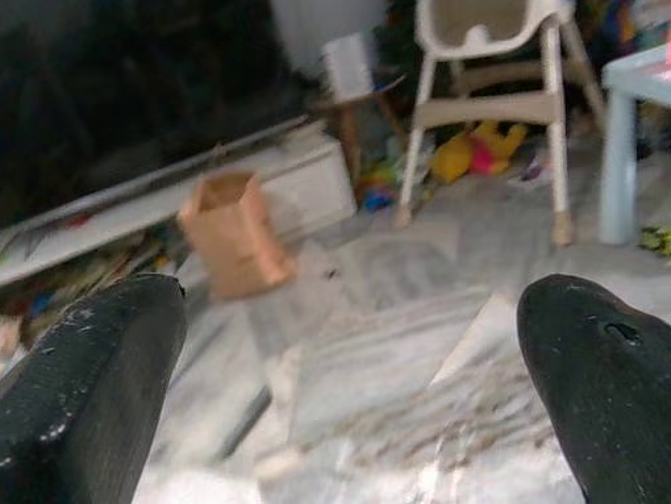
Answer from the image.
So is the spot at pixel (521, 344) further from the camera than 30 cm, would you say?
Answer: Nope
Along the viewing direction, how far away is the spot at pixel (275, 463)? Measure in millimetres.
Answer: About 1072 mm
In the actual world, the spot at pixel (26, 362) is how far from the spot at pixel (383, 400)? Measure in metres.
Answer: About 1.126 m
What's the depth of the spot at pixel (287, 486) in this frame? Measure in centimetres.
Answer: About 101.9 cm
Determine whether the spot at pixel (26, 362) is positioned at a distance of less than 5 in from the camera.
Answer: Yep
